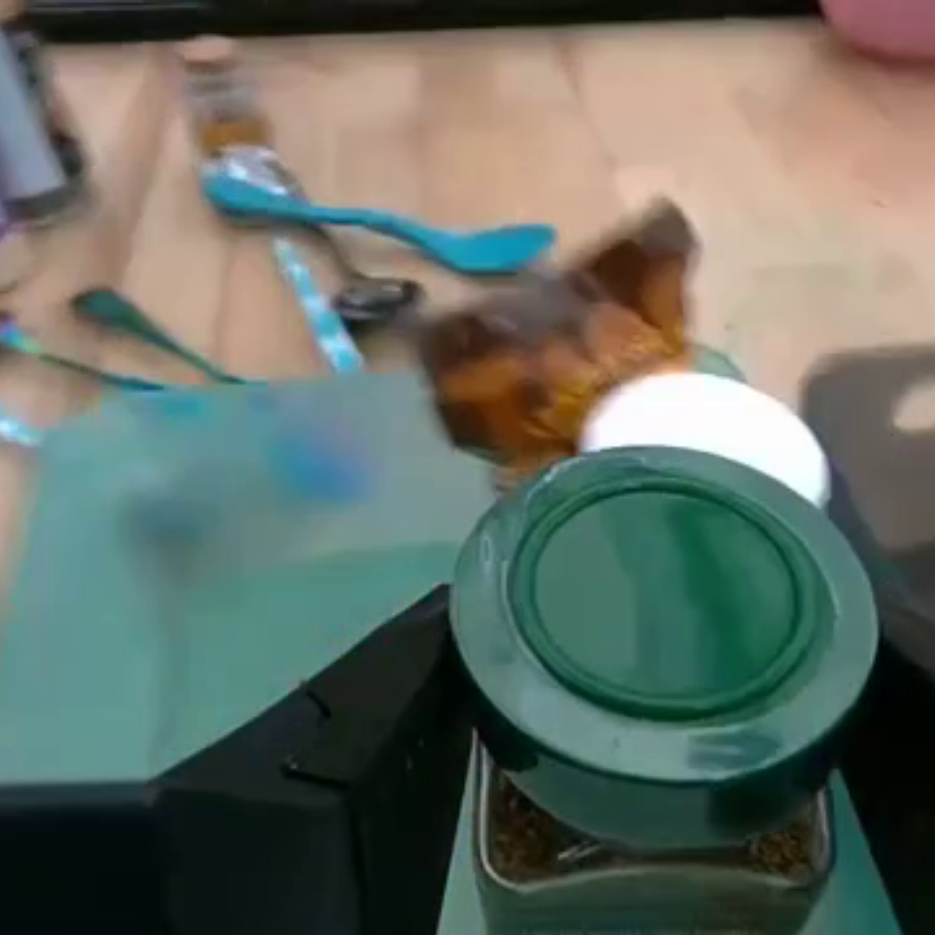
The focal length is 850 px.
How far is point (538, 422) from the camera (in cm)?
18.7
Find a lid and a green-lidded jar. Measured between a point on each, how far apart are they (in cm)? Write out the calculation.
Lid: at (681, 411), depth: about 16.3 cm
Green-lidded jar: at (666, 606), depth: about 8.5 cm
Gap in the image plane: about 2.8 cm
Depth gap = 16.3 - 8.5 = 7.8 cm
Total distance = sqrt(gap in the image plane^2 + depth gap^2) = sqrt(2.8^2 + 7.8^2) = 8.3 cm
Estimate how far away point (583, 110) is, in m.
0.501
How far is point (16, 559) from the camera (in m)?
0.269
